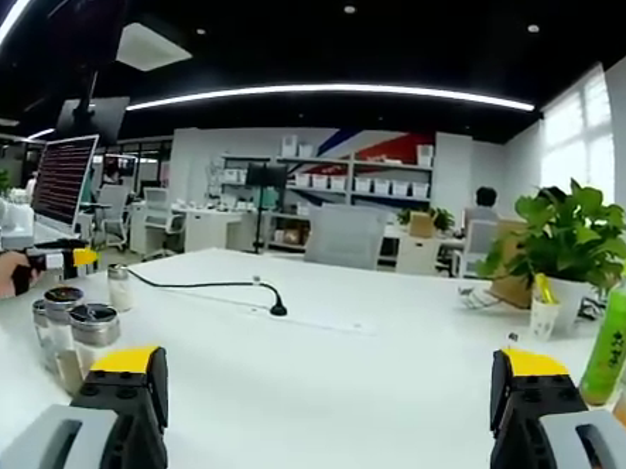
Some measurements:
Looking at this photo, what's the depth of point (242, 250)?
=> 14 feet
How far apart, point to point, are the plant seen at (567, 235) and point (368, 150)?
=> 16 feet
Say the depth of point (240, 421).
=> 1 foot
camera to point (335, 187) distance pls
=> 17 feet
